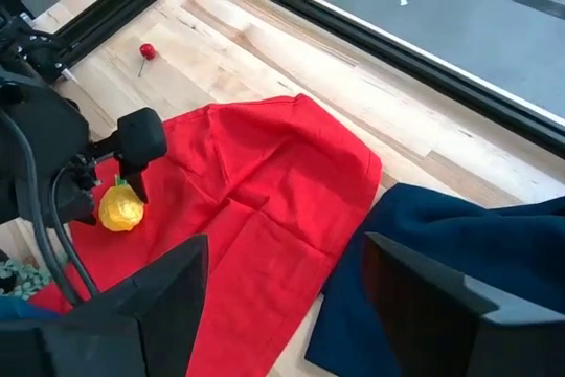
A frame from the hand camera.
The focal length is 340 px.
The horizontal and vertical correction to target the navy cloth at [515, 246] is 8.6 in to the right and 3.9 in down.
Relative to the camera, the navy cloth at [515, 246] sits at a depth of 11.8 in.
